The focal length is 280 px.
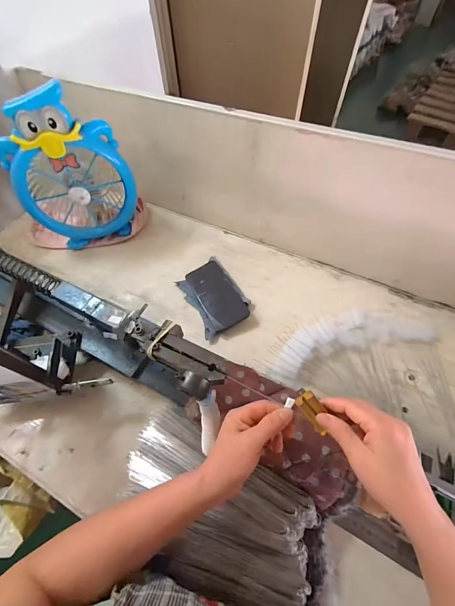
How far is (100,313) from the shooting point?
0.396 metres

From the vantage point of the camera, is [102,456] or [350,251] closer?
[102,456]

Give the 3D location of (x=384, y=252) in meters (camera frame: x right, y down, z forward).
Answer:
(0.308, -0.100, 0.542)

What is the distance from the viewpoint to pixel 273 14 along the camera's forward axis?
929 mm

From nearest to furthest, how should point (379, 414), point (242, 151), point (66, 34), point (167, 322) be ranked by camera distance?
point (379, 414), point (167, 322), point (242, 151), point (66, 34)

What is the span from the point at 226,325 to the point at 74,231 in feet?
1.407

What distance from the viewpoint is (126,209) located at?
651 millimetres

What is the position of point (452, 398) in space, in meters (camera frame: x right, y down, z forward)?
(0.389, 0.166, 0.477)

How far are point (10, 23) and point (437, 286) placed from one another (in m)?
1.047

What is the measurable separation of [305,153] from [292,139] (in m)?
0.033

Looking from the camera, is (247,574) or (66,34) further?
(66,34)

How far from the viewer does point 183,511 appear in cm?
28.7

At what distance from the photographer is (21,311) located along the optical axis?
538 mm

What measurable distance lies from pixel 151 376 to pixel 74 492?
199mm

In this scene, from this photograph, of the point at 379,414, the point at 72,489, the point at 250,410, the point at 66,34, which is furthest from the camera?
the point at 66,34

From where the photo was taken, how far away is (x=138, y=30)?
0.807 meters

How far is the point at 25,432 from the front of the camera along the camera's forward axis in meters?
0.473

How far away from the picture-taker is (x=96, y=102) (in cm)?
60.2

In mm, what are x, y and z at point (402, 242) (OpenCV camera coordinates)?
(319, -111, 504)

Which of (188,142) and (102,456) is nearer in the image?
(102,456)

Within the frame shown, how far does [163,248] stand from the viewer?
2.165ft

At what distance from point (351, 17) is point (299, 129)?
1.892 metres

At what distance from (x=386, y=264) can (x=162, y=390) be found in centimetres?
49.7
